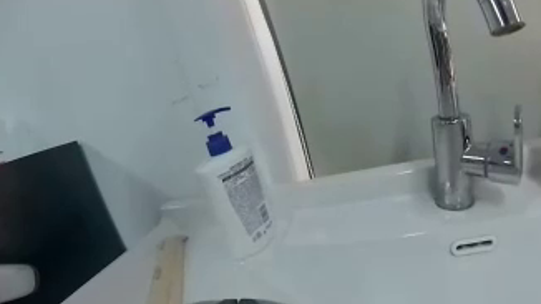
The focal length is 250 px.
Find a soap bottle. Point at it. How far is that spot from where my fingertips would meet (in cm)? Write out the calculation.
Where the fingertips would meet: at (228, 288), depth ≈ 10.7 cm
Soap bottle: at (233, 183), depth ≈ 31.2 cm
Forward = object depth - fingertip depth = 31.2 - 10.7 = 20.5 cm
Right of the fingertips ≈ -0.7 cm
Down from the fingertips ≈ -3.7 cm
Distance = sqrt(forward^2 + right^2 + down^2) = sqrt(20.5^2 + (-0.7)^2 + (-3.7)^2) = 20.8 cm
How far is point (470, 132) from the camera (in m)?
0.218
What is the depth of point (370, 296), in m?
0.198
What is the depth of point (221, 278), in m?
0.303
